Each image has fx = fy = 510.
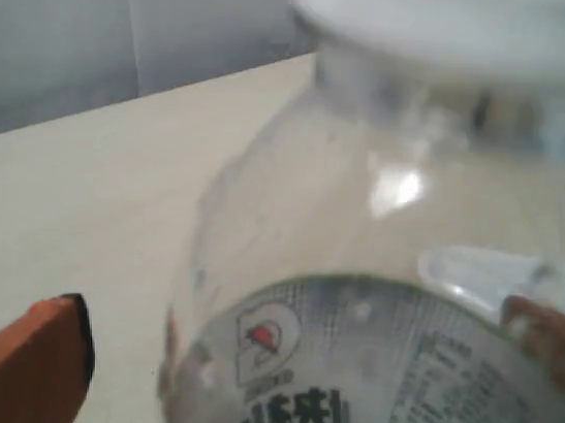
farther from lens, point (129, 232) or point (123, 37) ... Point (123, 37)
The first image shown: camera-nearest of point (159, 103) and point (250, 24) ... Point (159, 103)
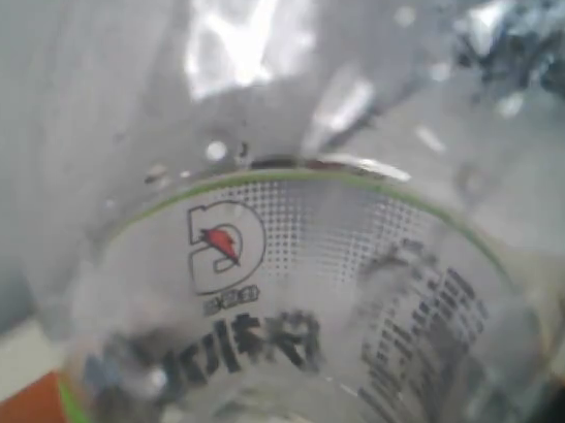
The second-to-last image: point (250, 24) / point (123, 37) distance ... 17.9 centimetres
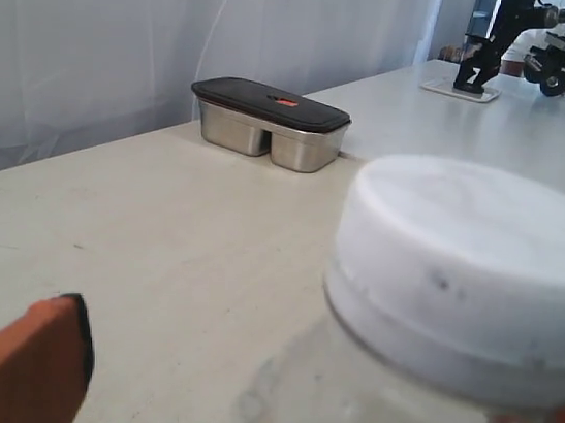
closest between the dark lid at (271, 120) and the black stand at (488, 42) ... The dark lid
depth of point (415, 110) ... 110.0 centimetres
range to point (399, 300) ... 7.0 centimetres
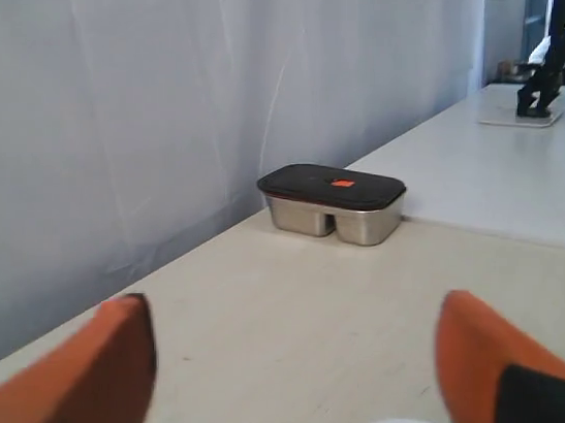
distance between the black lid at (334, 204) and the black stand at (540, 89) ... 81.8 centimetres
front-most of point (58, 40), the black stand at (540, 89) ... Point (58, 40)
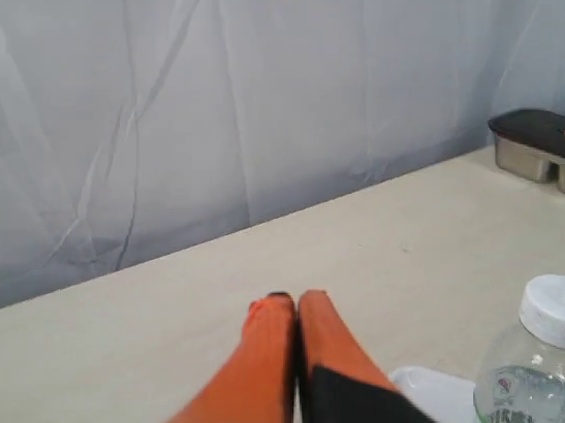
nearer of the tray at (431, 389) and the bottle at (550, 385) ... The bottle
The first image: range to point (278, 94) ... 57.9 centimetres
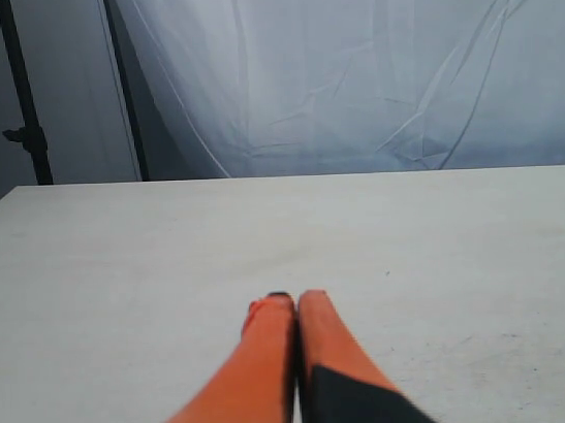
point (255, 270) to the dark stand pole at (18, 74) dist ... 48.1 centimetres
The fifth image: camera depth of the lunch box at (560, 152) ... 79.2 centimetres
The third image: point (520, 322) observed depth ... 6.4 centimetres
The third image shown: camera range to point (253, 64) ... 97.5 centimetres
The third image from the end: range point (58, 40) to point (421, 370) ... 55.1 centimetres
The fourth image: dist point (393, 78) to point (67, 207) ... 90.0 centimetres
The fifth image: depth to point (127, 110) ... 68.5 centimetres
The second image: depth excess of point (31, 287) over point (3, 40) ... 13.1 centimetres
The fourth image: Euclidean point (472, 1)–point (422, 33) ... 36.5 centimetres
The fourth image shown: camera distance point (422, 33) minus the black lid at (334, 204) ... 62.8 centimetres
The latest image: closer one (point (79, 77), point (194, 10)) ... Point (194, 10)
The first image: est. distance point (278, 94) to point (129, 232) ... 29.0 centimetres
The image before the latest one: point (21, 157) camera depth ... 64.8 centimetres
